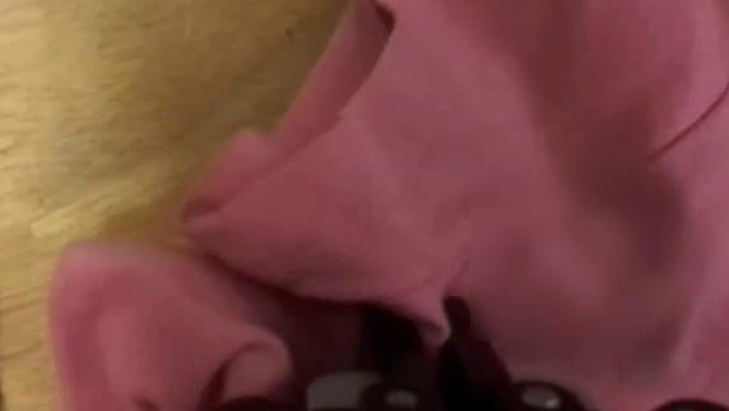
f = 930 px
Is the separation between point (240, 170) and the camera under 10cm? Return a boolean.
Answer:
false
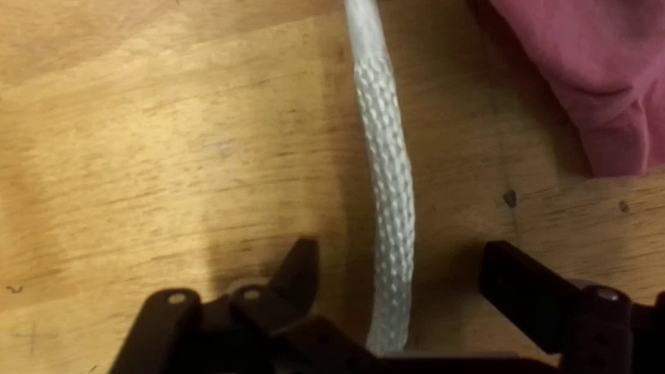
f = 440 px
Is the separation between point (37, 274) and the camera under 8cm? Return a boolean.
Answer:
false
